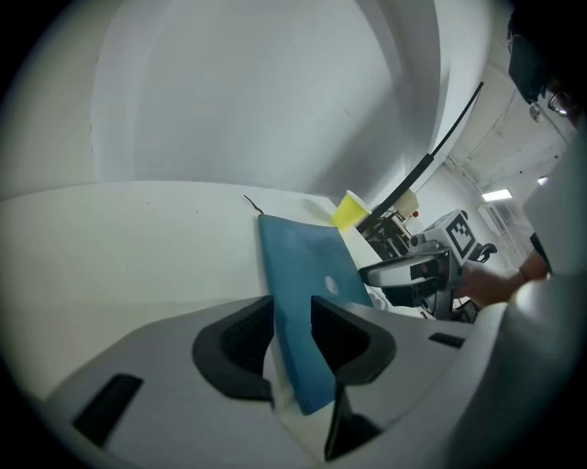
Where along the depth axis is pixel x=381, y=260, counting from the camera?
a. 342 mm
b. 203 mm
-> a.
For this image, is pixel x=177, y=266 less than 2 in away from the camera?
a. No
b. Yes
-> a.
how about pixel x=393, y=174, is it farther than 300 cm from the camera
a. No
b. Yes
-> a.
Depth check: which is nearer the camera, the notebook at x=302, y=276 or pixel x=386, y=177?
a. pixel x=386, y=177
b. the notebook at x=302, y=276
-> b.
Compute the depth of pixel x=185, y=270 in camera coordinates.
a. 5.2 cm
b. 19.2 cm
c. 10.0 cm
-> c.
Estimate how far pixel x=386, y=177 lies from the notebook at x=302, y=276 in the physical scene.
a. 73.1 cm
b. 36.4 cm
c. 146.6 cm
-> c.
